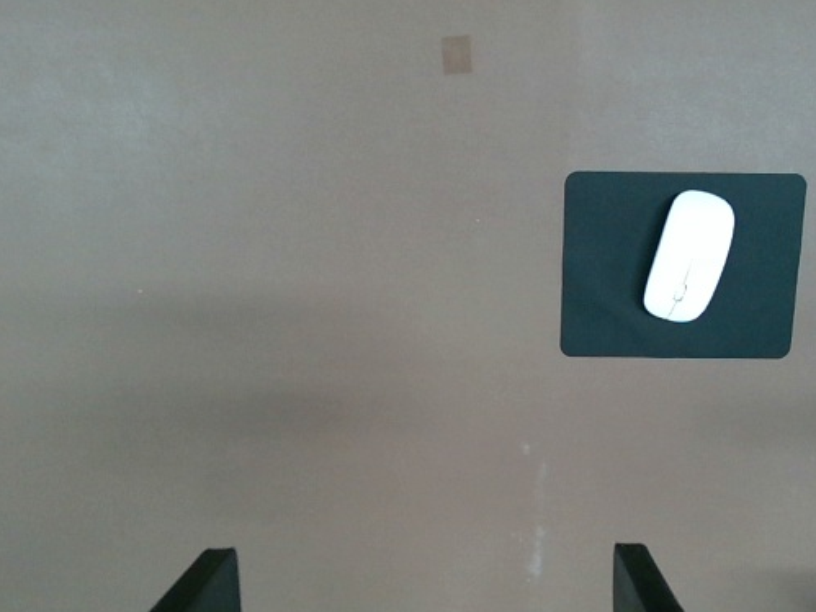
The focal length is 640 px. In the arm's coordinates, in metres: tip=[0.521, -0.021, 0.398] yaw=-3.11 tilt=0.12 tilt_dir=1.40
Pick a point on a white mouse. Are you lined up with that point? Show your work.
White mouse: pixel (699, 228)
Going straight down, the gripper lands at: (468, 295)
Gap right in the image ≈ 0.193 m
Gap up in the image ≈ 0.059 m
Image right, in the arm's axes = (cos(yaw), sin(yaw)) = (cos(-3.11), sin(-3.11)) = (-1.000, -0.032)
Image up, in the arm's axes = (-sin(yaw), cos(yaw)) = (0.032, -1.000)
Move = gap right × image right + gap up × image up = 0.193 × (-1.000, -0.032) + 0.059 × (0.032, -1.000) = (-0.191, -0.065) m
New position = tip + move = (0.521, -0.021) + (-0.191, -0.065) = (0.330, -0.086) m
Length of the move = √((-0.191)² + (-0.065)²) = 0.202 m
Lined up (within 0.02 m)? 0.202 ≥ 0.02, so no
